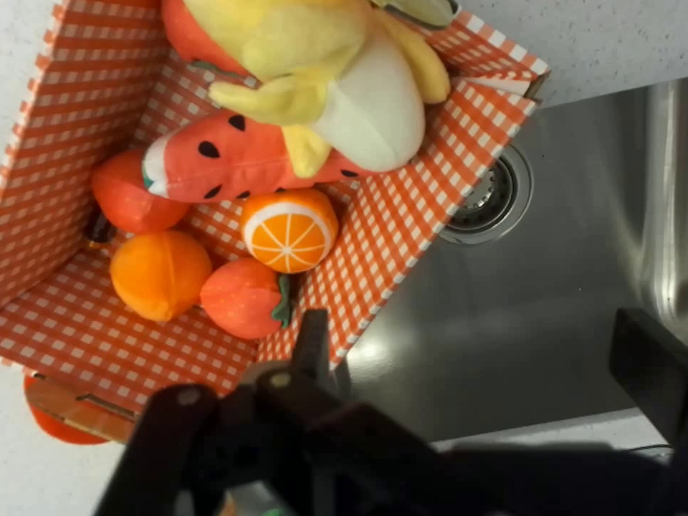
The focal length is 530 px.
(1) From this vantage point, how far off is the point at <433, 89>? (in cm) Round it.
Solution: Around 25 centimeters.
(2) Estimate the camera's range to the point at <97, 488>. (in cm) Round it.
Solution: Around 48 centimeters.
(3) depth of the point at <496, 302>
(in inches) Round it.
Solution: Around 15 inches.
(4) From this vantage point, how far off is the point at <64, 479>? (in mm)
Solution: Around 473 millimeters.
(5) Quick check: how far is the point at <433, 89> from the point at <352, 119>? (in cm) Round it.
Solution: Around 5 centimeters.
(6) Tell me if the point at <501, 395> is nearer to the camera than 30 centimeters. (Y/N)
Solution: N.
